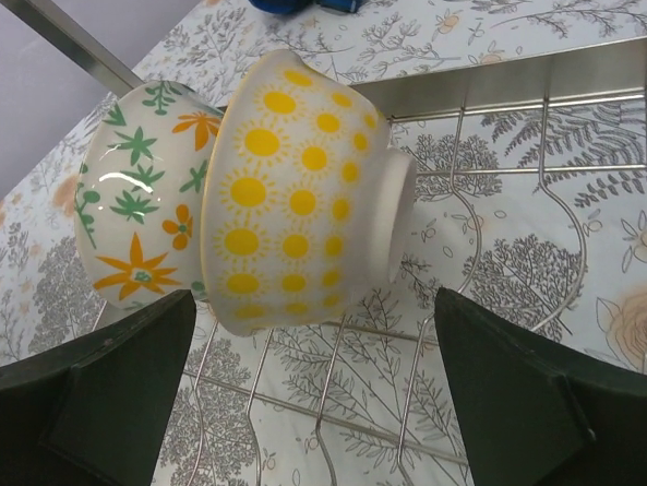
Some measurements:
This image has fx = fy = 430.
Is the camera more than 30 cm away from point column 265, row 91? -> no
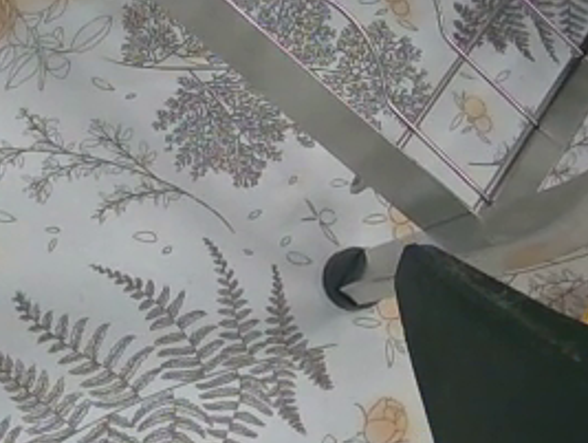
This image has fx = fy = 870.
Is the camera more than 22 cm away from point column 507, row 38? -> yes
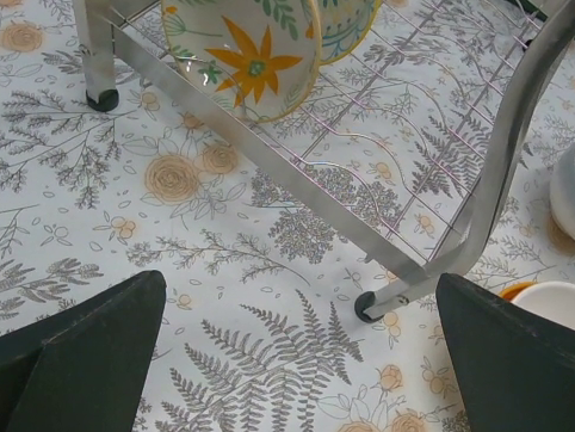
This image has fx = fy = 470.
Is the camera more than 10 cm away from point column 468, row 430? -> yes
